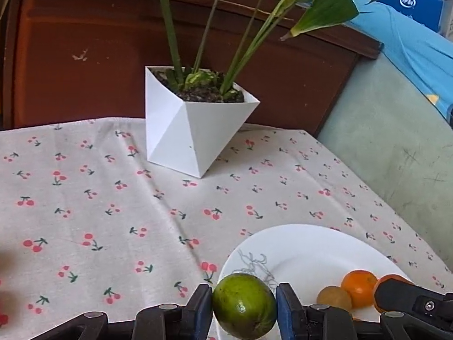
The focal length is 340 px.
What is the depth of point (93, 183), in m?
0.274
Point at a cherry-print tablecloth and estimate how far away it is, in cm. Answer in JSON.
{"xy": [86, 205], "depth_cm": 25.2}
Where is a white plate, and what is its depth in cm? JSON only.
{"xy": [306, 256], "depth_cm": 29.0}
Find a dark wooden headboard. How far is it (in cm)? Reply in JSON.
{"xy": [100, 45], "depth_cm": 27.3}
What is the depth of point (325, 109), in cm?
50.9
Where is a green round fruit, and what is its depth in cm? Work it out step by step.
Location: (244, 306)
Endpoints: (229, 274), (260, 337)
Size in pixels = √((260 - 229)² + (337 - 274)²) = 70 px
Physical size ≈ 3.1 cm
Distance from the camera = focal length × physical size / size in pixels = 340 × 3.1 / 70 = 15.1 cm
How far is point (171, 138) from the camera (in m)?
0.298
